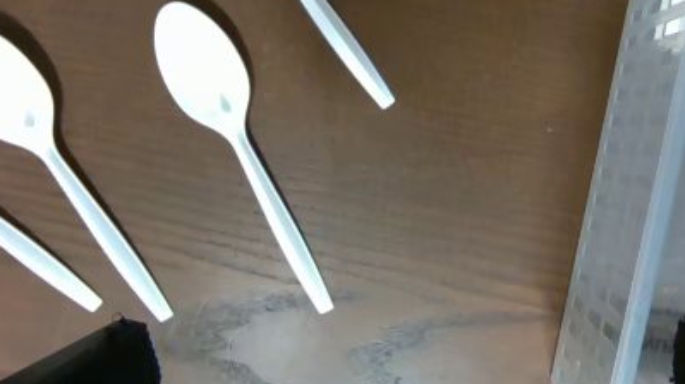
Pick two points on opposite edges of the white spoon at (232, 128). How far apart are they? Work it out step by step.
Real size ≈ 16.9 cm
Edge pixels: (170, 4), (323, 311)
Size in the image = √((323 - 170)² + (311 - 4)²) = 343 px
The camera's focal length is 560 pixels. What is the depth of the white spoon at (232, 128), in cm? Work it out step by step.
Depth = focal length × real size / size in the image = 560 × 16.9 / 343 = 27.6 cm
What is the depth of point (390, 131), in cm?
28.5
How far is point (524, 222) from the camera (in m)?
0.295
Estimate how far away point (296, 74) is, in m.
0.279
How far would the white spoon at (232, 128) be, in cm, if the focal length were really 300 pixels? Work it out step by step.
Depth = focal length × real size / size in the image = 300 × 16.9 / 343 = 14.8 cm
